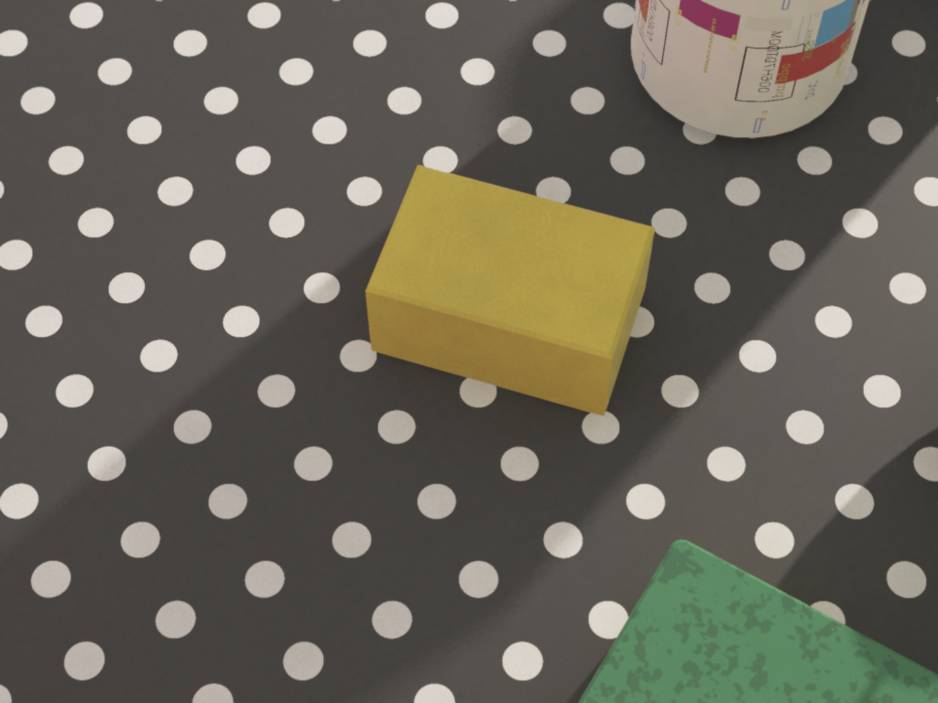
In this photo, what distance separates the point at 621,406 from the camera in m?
0.48

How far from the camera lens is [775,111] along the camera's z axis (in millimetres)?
506

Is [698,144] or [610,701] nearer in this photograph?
[610,701]

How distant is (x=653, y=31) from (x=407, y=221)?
9.5 centimetres

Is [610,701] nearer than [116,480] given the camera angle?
Yes

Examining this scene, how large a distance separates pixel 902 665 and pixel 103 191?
0.26 meters

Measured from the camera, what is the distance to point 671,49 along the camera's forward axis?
1.635 ft

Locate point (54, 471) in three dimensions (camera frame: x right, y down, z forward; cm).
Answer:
(-11.0, 3.2, 47.0)

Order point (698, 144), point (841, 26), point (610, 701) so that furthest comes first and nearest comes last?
point (698, 144) > point (841, 26) > point (610, 701)

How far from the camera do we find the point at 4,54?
539 millimetres

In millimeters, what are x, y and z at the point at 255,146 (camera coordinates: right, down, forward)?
(-63, -60, 522)

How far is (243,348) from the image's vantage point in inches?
19.22

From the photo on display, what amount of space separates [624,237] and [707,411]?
0.175ft

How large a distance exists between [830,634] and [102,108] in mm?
264

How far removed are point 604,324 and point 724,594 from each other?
0.250 feet

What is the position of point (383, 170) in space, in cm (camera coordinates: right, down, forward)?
(-2.5, -5.3, 51.8)

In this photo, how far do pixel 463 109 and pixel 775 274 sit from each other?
0.346 ft

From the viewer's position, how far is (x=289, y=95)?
531 mm

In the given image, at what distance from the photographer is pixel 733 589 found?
42.4 cm

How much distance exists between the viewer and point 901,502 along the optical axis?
46.5 cm

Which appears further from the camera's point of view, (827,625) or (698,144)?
(698,144)

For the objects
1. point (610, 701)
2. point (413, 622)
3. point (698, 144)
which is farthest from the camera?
point (698, 144)

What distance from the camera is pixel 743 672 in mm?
414
